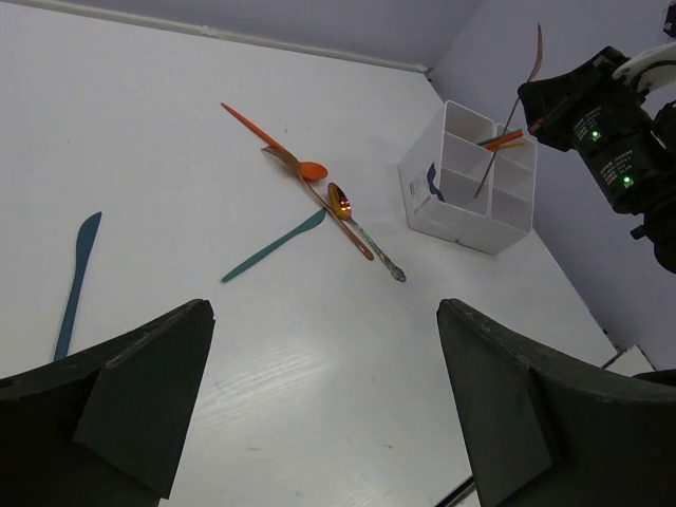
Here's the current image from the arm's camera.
Give the along-axis distance from the fingertip plane to the orange spoon located at [313, 171]. [centimeters]
roughly 36.8cm
Is the orange spoon located at [313, 171] left or right of the robot hand?
left
